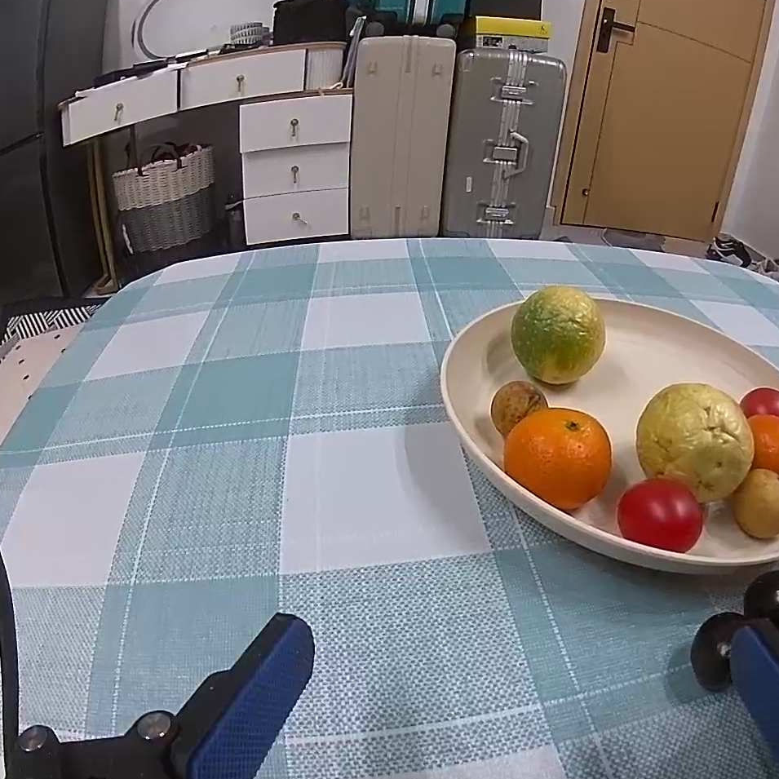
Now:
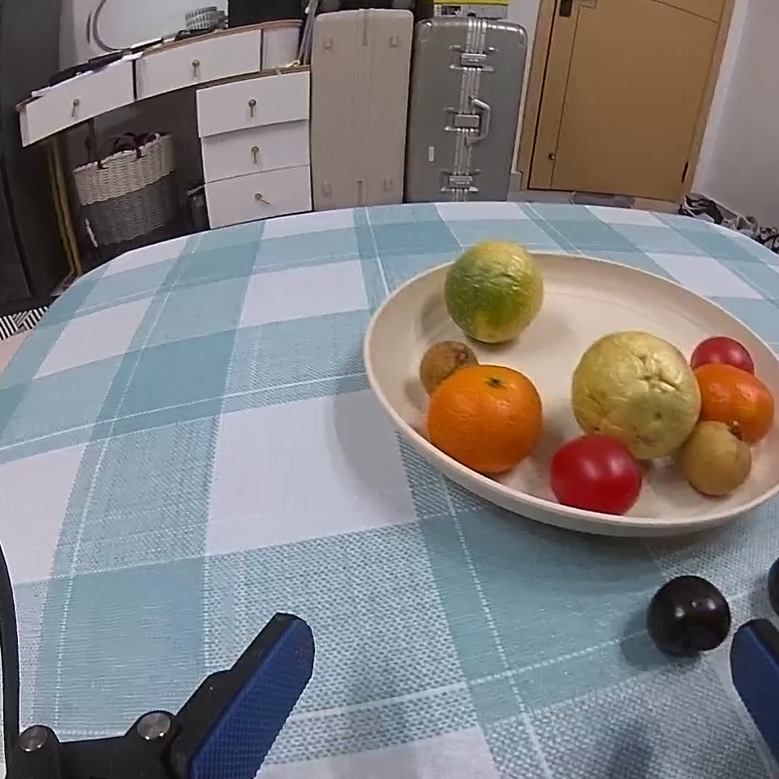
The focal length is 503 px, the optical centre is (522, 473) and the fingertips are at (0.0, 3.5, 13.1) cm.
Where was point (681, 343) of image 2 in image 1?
[733, 393]
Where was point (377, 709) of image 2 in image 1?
[456, 727]
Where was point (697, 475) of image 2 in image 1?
[748, 518]
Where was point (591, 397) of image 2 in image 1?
[658, 444]
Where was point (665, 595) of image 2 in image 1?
[722, 628]
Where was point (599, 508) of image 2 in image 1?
[663, 546]
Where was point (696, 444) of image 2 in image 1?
[748, 490]
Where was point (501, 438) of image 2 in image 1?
[577, 478]
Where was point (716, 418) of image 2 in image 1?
[767, 467]
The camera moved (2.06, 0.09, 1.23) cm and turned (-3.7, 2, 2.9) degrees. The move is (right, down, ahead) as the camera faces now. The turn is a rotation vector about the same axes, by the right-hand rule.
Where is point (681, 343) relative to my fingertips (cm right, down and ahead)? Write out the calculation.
In image 1: (733, 393)
Lens distortion: too large to triangulate
Depth ≈ 27.2 cm
Right of the camera ≈ 9.2 cm
Down from the camera ≈ -7.5 cm
From the fingertips = (right, down, depth) - fingertips = (9.2, -7.5, 27.2) - (0.0, 3.5, 13.1) = (9.2, -11.0, 14.1) cm
Would closing now pinch that exact spot? no
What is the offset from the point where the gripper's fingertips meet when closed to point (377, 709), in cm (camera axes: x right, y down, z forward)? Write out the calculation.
In image 1: (456, 727)
Lens distortion: too large to triangulate
Depth ≈ 12.8 cm
Right of the camera ≈ -4.1 cm
Down from the camera ≈ 6.7 cm
From the fingertips = (right, down, depth) - fingertips = (-4.1, 6.7, 12.8) - (0.0, 3.5, 13.1) = (-4.1, 3.2, -0.3) cm
Would closing now pinch that exact spot? no
